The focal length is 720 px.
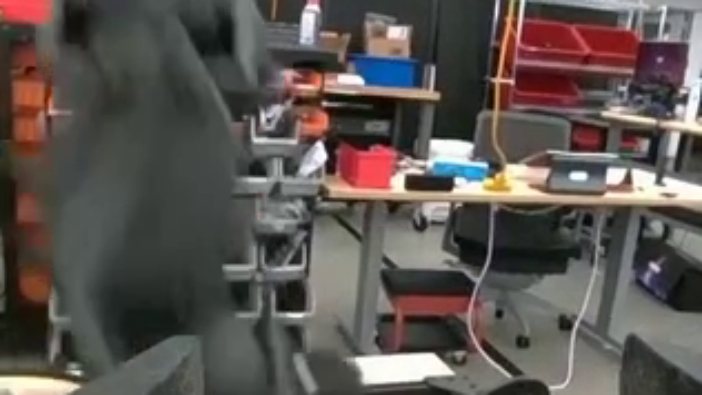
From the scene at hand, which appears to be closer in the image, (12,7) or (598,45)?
(12,7)

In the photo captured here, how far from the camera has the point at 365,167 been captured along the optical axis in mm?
2453

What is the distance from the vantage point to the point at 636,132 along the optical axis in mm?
4315

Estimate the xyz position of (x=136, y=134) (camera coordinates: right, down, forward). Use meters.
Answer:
(-0.064, -0.019, 0.215)

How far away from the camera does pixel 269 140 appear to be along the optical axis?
227.2cm

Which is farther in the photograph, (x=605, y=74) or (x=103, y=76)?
(x=605, y=74)

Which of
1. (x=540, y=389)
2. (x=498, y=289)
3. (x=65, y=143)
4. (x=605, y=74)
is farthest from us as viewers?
(x=605, y=74)

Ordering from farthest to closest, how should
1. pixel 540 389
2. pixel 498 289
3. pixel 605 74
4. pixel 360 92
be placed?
pixel 605 74 > pixel 360 92 > pixel 498 289 > pixel 540 389

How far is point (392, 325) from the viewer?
2.882m

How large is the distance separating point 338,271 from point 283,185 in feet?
4.988

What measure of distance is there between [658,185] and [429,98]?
1.868 metres

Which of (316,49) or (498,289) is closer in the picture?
(316,49)

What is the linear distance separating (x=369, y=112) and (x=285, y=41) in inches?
90.78

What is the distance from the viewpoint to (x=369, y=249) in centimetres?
281.2

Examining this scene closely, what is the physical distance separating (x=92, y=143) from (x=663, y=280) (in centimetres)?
411.4

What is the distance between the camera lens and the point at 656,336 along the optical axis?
339.1cm

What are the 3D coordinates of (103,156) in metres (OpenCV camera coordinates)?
(-0.074, -0.012, 0.213)

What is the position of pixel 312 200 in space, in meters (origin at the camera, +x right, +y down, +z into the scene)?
(-0.127, 0.013, 2.342)

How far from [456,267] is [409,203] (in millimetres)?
749

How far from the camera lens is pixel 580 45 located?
16.372 ft

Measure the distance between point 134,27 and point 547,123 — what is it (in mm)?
3141

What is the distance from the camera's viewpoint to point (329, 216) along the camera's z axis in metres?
4.972

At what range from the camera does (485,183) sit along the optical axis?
2639 millimetres
